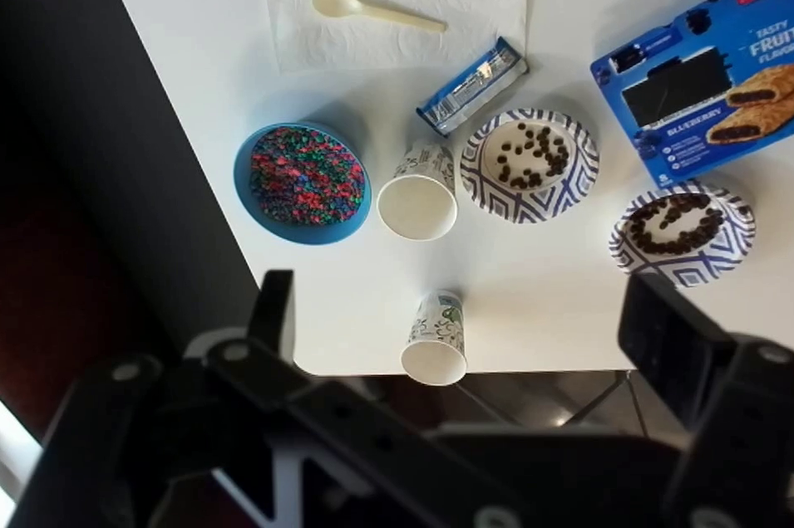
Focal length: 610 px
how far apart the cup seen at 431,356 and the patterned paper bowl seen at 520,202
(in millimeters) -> Approximately 252 millimeters.
